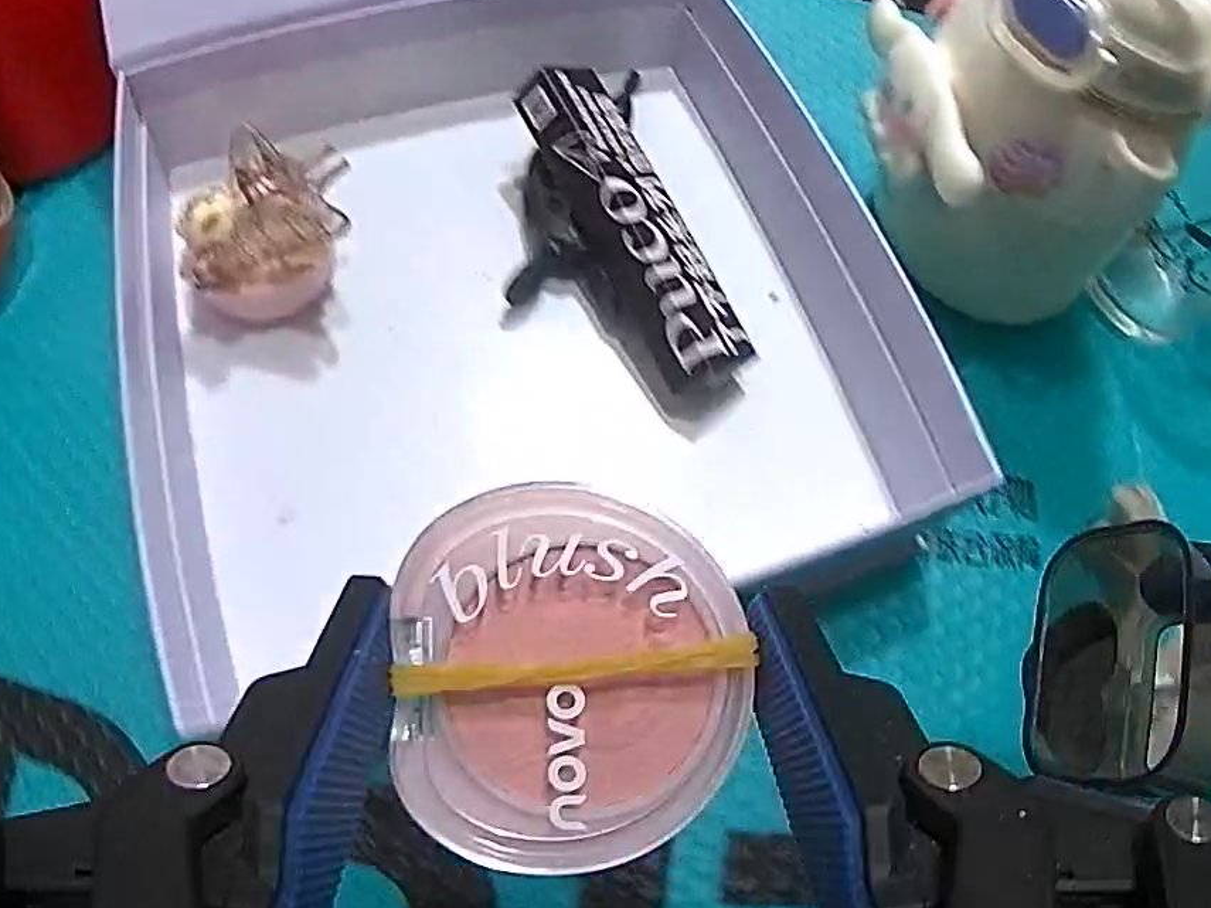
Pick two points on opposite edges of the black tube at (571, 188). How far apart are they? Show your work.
Real size ≈ 11.0 cm
Endpoints: (525, 81), (654, 379)
Size in the image = √((654 − 525)² + (379 − 81)²) = 325 px
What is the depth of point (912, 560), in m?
0.264
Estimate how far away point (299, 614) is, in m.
0.240
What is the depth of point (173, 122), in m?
0.289
